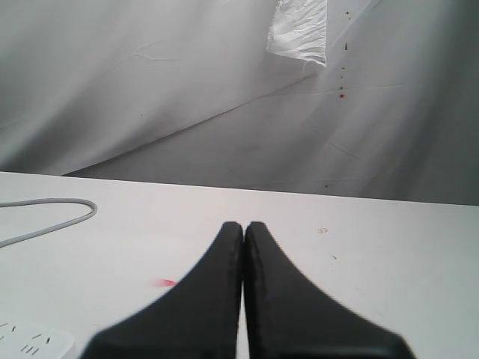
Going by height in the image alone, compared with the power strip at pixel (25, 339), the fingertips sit higher.
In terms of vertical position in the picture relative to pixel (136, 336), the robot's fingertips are further up.
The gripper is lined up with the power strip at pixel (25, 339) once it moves 0.194 m to the left and 0.195 m down.
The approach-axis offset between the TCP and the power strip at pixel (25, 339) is 0.163 m.
